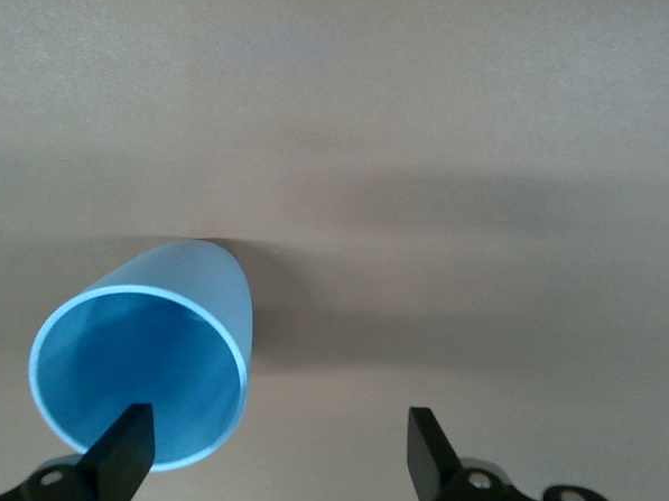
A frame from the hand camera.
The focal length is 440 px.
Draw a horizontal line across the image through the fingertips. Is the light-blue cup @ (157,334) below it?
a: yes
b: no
b

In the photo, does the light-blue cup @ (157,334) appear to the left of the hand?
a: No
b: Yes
b

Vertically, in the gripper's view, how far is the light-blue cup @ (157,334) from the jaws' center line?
Up: 0.9 centimetres.

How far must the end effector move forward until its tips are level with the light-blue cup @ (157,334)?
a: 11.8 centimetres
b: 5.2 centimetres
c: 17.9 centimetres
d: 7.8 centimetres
d

